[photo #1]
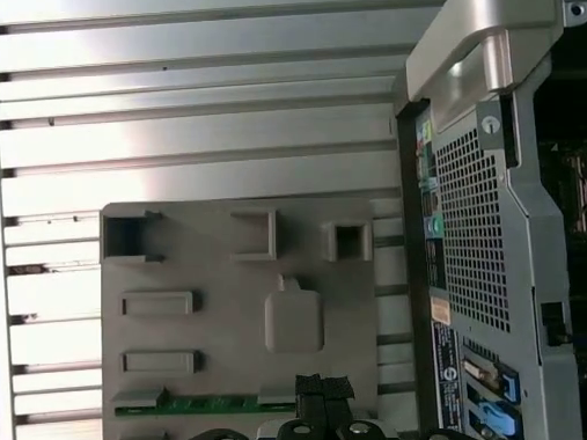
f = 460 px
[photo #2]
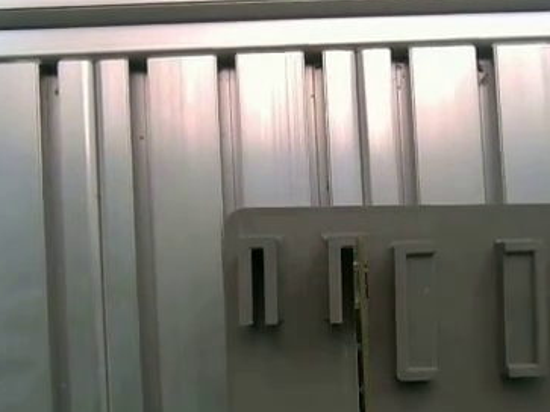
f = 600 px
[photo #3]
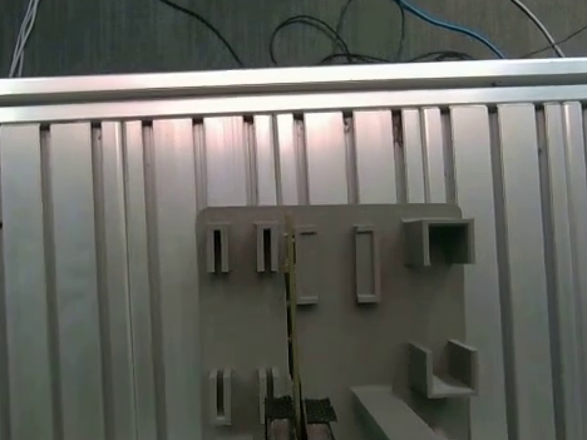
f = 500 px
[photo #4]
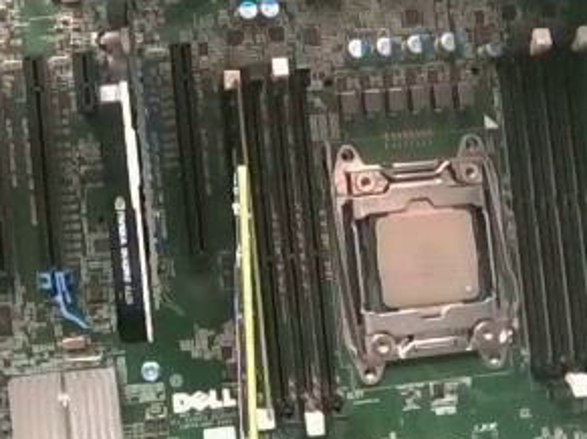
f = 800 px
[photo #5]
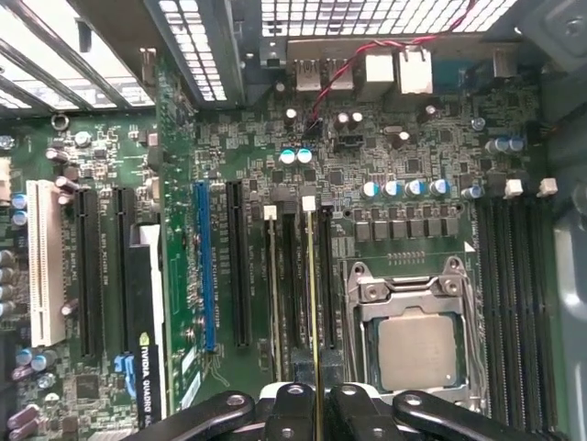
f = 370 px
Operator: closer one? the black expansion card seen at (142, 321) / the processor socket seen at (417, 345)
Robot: the black expansion card
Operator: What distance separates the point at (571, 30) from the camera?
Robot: about 15.4 centimeters
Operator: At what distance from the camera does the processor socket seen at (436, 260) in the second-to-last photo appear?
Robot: about 35.1 centimeters
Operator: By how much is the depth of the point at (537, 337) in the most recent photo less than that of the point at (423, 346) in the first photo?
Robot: 14.5 centimeters
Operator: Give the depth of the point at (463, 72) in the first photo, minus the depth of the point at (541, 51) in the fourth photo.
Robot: -10.4 centimeters
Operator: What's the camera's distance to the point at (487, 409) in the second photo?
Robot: about 25.1 centimeters
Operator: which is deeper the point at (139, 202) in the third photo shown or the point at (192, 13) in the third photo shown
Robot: the point at (192, 13) in the third photo shown
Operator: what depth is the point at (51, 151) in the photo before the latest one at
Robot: about 32.5 centimeters
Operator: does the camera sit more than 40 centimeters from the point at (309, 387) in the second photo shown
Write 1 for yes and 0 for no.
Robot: 0
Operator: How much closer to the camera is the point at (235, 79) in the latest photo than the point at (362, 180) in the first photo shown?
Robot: 20.2 centimeters
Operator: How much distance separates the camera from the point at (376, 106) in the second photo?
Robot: about 27.7 centimeters
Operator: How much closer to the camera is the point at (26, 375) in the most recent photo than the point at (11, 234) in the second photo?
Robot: 8.9 centimeters
